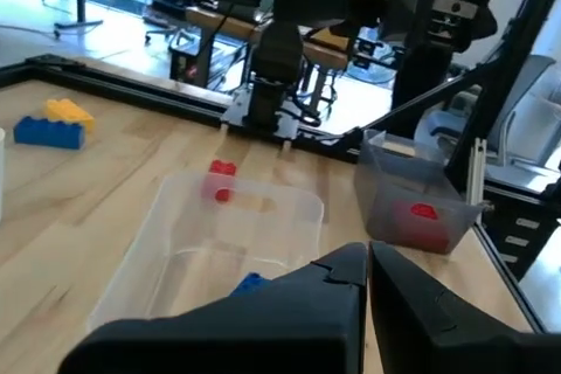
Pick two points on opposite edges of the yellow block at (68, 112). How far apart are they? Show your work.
Actual size ≈ 6.9 cm
Edge pixels: (44, 104), (93, 121)
Size in pixels = √((93 − 44)² + (121 − 104)²) = 52 px
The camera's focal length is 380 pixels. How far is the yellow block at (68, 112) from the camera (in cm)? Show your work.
Depth = focal length × actual size ÷ size in pixels = 380 × 6.9 ÷ 52 = 50.4 cm
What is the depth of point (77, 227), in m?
0.352
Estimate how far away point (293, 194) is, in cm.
37.6
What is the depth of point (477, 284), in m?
0.468
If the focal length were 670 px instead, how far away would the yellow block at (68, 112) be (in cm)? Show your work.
Depth = focal length × actual size ÷ size in pixels = 670 × 6.9 ÷ 52 = 88.9 cm
